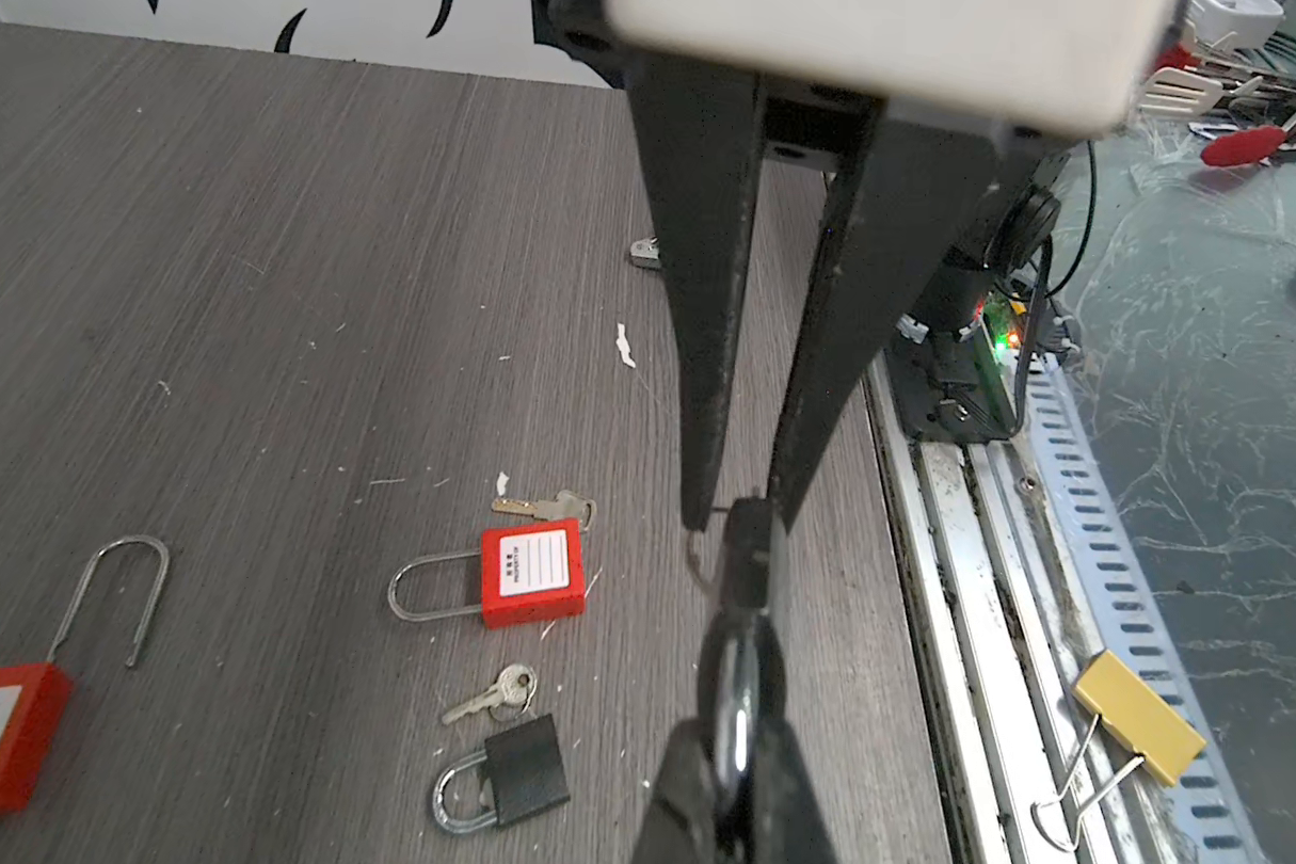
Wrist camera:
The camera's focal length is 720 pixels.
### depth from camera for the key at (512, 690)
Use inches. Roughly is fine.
It's roughly 12 inches from the lens.

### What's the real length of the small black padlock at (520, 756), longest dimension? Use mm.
Around 55 millimeters long.

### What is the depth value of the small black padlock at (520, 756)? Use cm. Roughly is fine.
That's 29 centimeters.

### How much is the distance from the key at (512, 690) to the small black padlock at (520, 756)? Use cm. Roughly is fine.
Roughly 3 centimeters in a straight line.

